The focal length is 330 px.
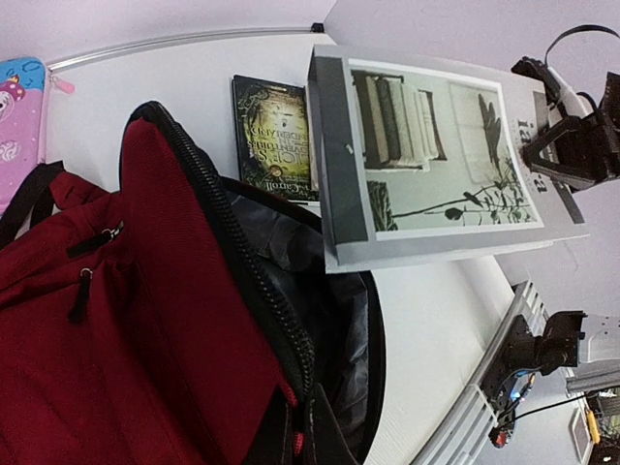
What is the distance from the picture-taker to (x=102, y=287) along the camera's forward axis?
0.803ft

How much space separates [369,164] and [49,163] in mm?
348

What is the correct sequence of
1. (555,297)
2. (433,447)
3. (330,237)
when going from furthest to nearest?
(555,297) → (433,447) → (330,237)

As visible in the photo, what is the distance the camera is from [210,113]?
1.398ft

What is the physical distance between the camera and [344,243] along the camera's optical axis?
0.600ft

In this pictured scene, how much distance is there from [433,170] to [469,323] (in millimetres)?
384

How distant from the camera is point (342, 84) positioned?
0.209 m

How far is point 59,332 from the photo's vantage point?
0.229 meters

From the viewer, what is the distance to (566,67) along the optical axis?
0.377m

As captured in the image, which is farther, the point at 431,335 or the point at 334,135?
the point at 431,335

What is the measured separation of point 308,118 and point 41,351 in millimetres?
444

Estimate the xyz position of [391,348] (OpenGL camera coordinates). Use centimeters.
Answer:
(11.6, -15.7, -39.6)

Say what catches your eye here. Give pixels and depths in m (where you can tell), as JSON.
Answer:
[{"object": "pencil case", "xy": [19, 116]}, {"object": "green book", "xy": [276, 136], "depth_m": 0.444}]

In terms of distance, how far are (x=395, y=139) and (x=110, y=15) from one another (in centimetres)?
45.9

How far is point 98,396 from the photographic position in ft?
0.697

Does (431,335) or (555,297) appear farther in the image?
(555,297)

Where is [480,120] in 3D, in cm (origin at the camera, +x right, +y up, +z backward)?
(13.9, 8.3, -22.3)

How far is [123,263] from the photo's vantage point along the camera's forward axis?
0.268m
